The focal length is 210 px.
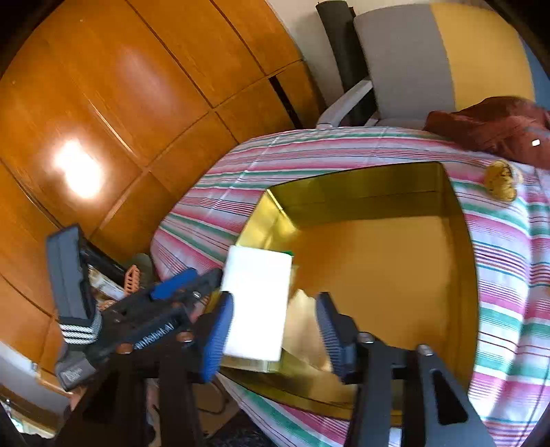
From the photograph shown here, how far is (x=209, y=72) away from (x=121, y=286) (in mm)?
905

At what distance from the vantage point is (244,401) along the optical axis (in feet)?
0.631

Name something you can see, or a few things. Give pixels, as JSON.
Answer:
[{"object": "dark red garment", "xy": [487, 124]}, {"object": "gold tin", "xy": [457, 275]}]

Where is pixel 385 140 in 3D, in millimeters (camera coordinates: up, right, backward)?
(197, 218, -341)

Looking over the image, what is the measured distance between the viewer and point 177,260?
44.0 cm

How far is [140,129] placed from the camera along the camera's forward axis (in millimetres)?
592

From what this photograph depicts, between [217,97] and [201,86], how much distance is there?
0.089 meters

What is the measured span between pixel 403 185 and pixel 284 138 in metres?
0.424

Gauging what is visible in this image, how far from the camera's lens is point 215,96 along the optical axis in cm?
74.3

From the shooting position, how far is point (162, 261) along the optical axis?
48.0cm

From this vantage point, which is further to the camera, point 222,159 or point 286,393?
point 222,159

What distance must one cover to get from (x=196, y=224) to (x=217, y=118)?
57.4 centimetres

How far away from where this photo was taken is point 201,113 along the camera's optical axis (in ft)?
2.403

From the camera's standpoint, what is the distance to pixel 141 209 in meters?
0.690

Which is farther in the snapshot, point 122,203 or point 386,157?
point 122,203

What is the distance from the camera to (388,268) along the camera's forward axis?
0.211 meters

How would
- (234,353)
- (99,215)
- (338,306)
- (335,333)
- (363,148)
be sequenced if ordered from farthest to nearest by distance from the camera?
(99,215) → (363,148) → (338,306) → (234,353) → (335,333)

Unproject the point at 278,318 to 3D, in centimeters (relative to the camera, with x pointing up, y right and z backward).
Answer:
(-5.6, 0.3, -14.6)
